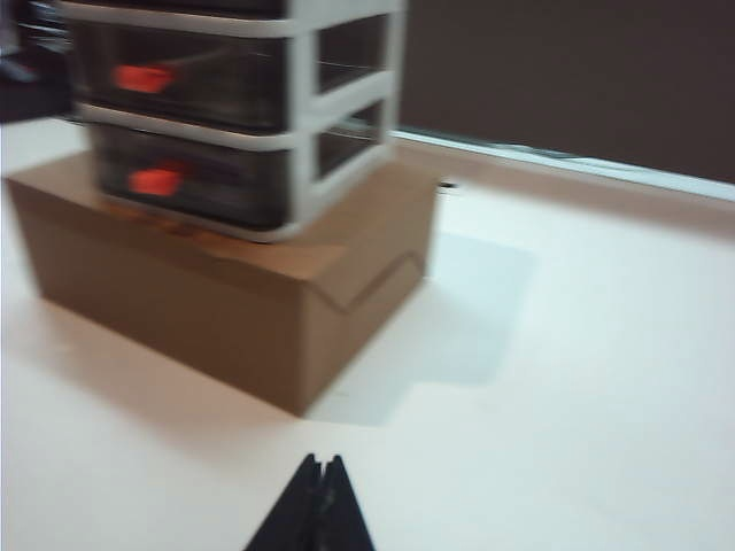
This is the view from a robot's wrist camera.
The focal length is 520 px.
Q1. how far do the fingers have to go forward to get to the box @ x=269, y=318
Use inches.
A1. Estimated 6.0 in.

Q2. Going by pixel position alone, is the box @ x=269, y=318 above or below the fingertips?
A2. The box @ x=269, y=318 appears above the fingertips in the picture.

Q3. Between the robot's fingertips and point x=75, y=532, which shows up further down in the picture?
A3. In the picture, point x=75, y=532 appears further down.

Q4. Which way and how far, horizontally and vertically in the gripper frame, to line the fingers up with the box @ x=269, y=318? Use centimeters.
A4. Move 4.7 cm left and 7.6 cm down.

